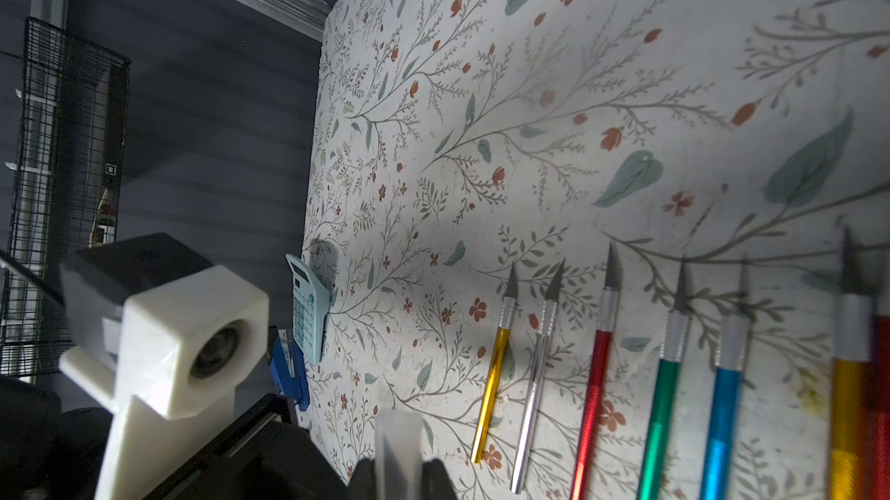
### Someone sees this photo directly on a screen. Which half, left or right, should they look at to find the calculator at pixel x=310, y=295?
Left

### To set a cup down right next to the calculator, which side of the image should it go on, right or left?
Left

